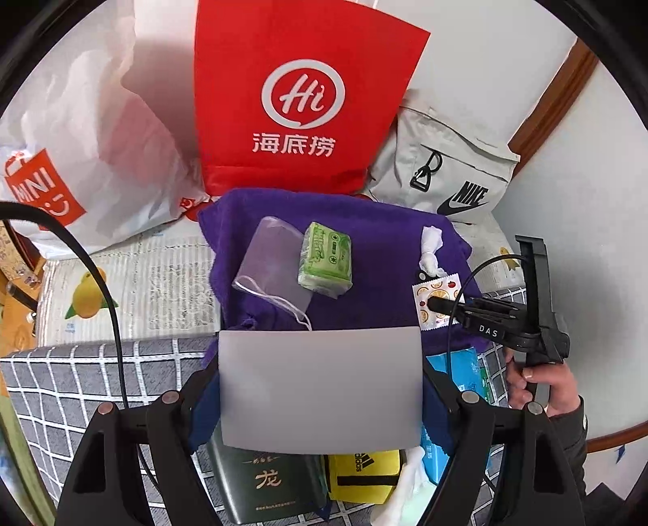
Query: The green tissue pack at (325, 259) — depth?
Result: 25.7 cm.
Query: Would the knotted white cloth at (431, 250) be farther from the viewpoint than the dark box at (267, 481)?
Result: Yes.
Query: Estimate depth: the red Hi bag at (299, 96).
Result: 20.3 cm.
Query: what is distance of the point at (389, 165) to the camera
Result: 32.7 cm.
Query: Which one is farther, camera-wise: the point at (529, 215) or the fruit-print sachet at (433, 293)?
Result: The point at (529, 215).
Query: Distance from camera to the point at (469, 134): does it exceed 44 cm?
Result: No.
